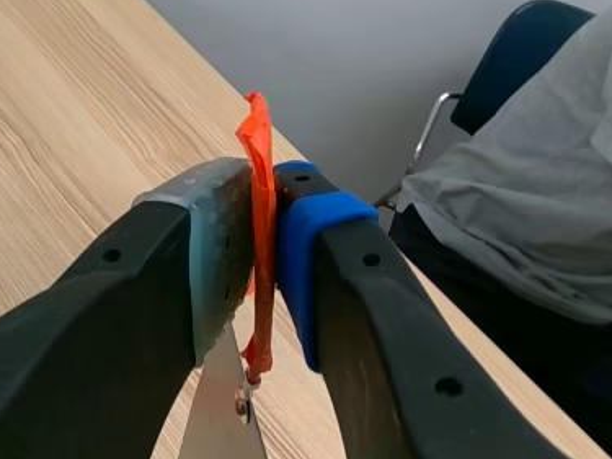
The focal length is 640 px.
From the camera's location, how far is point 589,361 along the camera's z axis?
77.7cm

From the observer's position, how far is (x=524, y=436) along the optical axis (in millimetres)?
62

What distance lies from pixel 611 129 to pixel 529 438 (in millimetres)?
615

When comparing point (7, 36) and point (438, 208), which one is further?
point (438, 208)

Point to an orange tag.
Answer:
(258, 134)

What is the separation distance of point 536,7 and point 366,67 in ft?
0.905

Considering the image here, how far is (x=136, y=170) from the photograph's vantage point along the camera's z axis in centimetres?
54.7

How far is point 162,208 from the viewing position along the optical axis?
0.099 metres

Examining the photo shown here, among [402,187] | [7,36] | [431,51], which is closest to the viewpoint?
[7,36]

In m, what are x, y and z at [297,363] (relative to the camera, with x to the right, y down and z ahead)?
(-0.006, 0.098, 0.484)

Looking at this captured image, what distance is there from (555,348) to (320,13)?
0.569 metres

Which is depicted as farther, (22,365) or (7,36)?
(7,36)

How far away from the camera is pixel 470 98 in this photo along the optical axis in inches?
35.80

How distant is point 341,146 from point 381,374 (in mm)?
1079

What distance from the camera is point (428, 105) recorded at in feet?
3.502

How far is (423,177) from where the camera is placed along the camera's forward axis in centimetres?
87.7

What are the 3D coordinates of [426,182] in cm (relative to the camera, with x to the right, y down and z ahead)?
(16.3, -6.4, 85.5)

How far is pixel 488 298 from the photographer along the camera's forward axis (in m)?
0.814
